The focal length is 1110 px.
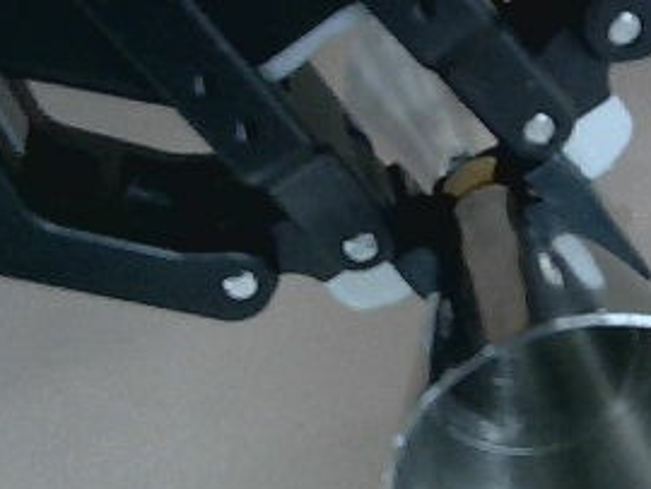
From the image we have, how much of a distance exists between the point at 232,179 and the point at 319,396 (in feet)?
0.575

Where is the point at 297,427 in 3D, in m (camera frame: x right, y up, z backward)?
(-0.008, -0.056, -0.348)

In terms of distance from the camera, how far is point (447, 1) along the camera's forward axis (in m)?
0.141

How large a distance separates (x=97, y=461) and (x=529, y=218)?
0.236 m

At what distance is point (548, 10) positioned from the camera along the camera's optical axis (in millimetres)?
158

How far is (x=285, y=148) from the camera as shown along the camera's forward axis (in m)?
0.153

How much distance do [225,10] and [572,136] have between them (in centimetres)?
5.7

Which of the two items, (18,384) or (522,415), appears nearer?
(522,415)

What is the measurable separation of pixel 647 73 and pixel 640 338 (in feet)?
0.580

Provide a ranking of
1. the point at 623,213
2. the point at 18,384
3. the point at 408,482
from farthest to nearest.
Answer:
1. the point at 18,384
2. the point at 623,213
3. the point at 408,482

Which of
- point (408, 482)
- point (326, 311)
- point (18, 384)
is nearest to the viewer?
point (408, 482)

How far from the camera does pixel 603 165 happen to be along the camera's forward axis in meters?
0.172

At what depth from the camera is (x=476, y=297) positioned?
14.0cm

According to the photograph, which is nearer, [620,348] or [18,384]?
[620,348]

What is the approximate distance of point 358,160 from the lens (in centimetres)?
16.9

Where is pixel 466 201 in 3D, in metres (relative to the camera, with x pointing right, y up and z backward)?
(0.022, 0.007, -0.176)

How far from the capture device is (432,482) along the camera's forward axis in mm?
146

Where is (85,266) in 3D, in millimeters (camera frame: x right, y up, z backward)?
(-34, -3, -163)

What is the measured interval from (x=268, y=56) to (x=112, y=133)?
7.90 inches

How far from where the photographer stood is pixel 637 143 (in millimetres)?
311

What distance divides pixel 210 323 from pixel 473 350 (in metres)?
0.226

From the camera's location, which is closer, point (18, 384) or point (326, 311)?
point (326, 311)

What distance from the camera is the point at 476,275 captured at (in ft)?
0.483
